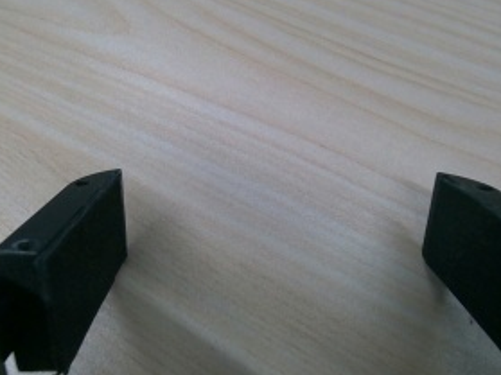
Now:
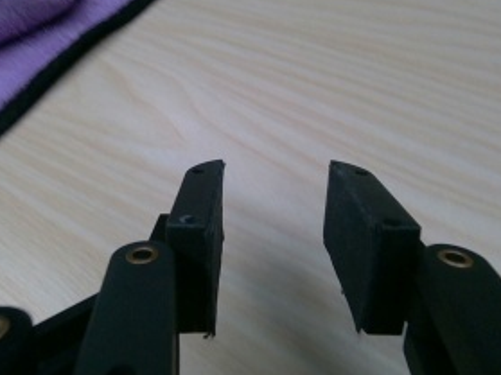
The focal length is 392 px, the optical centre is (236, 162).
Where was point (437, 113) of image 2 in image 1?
[396, 2]
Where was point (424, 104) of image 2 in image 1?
out of view
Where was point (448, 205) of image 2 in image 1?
[404, 85]
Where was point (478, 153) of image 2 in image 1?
[435, 38]
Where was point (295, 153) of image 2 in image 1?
[250, 38]
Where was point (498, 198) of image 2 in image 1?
[453, 78]
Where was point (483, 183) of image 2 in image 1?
[439, 65]
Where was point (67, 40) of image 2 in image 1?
out of view
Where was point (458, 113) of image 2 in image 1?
[418, 2]
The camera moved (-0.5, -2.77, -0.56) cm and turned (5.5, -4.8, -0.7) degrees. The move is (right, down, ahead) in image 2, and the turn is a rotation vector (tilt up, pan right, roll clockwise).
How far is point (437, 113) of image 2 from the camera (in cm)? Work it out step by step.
Same point in image 1: (396, 2)
Lens distortion: small
With the camera's turn undone = (396, 2) rotated by (-5.5, 4.8, 0.7) degrees = (431, 41)
Shift in y = 41 - 113 = -72 px
Pixels from centre = 41 - 162 = -121 px
Depth = (focal length · move down - pixels from centre · move ahead) / shift = (392 · (-2.77) - (-121) · (-0.56)) / (-72) = (-1085.84 - 67.76) / (-72) = -1153.6 / (-72) = 16.0 cm
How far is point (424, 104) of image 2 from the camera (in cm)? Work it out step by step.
Same point in image 1: out of view, so can't triangulate
Depth ≈ 16.0 cm
